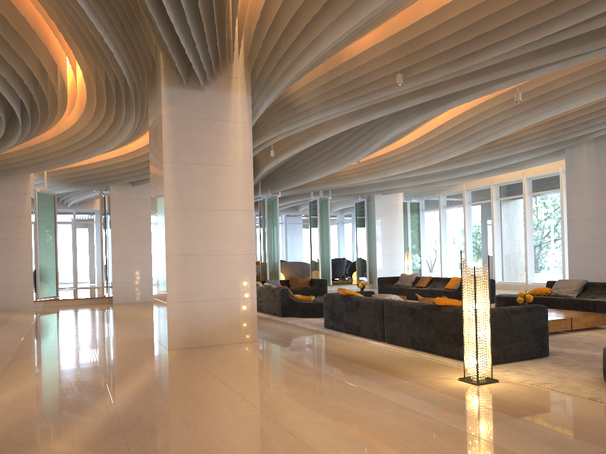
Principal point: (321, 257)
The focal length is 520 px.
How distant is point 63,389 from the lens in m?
4.91

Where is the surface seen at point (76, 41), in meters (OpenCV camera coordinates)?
(-2.98, -2.63, 6.39)

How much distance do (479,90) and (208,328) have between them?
524 centimetres

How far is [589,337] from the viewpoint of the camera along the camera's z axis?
6.99 meters

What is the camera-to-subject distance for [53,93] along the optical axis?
31.5 ft

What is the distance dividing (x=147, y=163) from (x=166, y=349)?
780 centimetres

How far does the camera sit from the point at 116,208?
1570 cm

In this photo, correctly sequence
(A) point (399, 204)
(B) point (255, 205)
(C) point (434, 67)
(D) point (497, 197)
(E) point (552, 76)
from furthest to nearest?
1. (B) point (255, 205)
2. (A) point (399, 204)
3. (D) point (497, 197)
4. (E) point (552, 76)
5. (C) point (434, 67)

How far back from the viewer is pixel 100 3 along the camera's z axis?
5.16m

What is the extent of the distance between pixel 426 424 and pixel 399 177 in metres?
12.7

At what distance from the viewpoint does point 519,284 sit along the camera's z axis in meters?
16.6

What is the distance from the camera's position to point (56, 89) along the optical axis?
8.09 m

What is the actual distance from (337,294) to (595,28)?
4904 mm

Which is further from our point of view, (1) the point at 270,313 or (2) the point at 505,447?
(1) the point at 270,313

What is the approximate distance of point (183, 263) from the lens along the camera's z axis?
23.2 feet

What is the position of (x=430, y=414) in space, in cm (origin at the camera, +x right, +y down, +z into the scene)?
(80, 114, 382)

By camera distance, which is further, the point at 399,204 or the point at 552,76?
the point at 399,204

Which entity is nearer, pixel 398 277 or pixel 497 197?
pixel 398 277

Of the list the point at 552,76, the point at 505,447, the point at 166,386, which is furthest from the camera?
the point at 552,76

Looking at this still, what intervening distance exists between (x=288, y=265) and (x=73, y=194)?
830 cm

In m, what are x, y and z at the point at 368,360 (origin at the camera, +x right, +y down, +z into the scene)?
(0.54, 1.16, 5.90)

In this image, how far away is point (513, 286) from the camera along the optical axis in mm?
16806

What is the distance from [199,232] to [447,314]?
3484 mm
